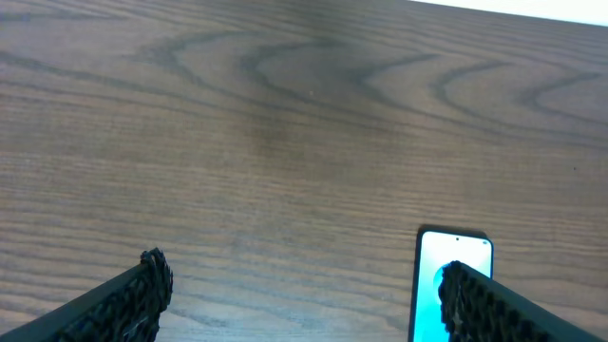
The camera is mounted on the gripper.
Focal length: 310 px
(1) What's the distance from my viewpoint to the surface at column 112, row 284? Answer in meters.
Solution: 0.077 m.
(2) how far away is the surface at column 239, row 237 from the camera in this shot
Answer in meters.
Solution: 0.285 m.
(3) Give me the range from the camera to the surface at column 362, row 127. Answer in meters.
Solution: 0.316 m.
